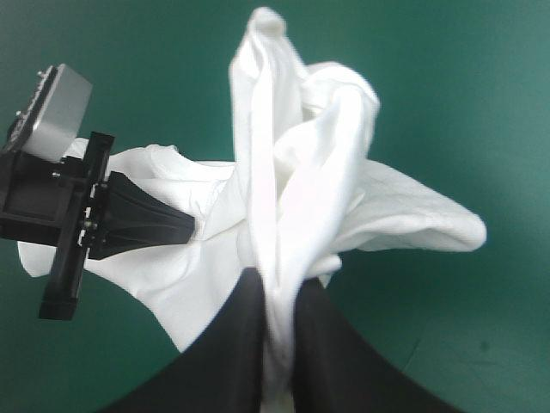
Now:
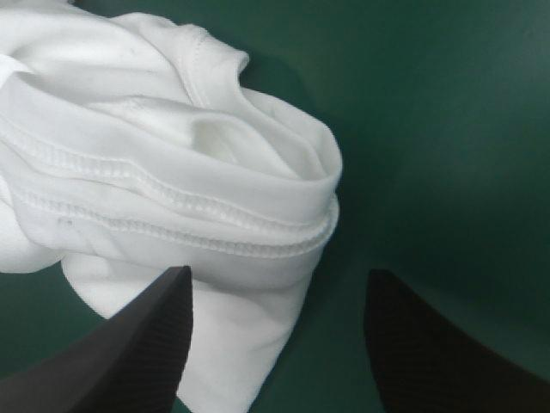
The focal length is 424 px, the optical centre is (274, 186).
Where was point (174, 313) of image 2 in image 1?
on the gripper
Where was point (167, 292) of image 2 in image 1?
on the gripper
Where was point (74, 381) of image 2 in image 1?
on the gripper
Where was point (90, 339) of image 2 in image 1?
on the gripper
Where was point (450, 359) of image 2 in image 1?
on the gripper
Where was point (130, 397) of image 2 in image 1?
on the gripper
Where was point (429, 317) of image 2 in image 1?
on the gripper
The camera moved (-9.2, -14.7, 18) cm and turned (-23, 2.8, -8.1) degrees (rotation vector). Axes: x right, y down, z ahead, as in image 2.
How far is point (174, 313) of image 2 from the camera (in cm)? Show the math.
Same point in image 1: it moves with the camera, so can't triangulate
Estimated depth ≈ 10.2 cm
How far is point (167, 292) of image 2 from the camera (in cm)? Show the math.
Same point in image 1: it moves with the camera, so can't triangulate
Estimated depth ≈ 10.0 cm
